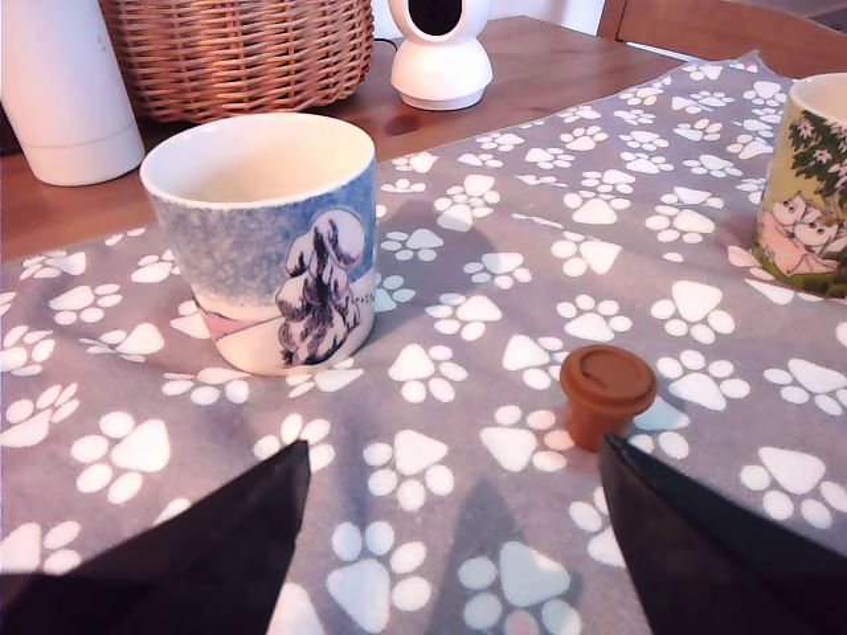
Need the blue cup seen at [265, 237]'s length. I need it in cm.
approximately 9.9 centimetres
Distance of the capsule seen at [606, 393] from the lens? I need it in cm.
approximately 18.5 centimetres
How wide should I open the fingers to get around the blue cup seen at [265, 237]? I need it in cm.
approximately 7.0 centimetres
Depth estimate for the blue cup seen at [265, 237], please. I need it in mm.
approximately 189 millimetres
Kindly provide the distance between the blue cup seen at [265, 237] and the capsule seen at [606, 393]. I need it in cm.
approximately 11.6 centimetres
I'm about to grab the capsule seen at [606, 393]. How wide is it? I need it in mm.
approximately 31 millimetres
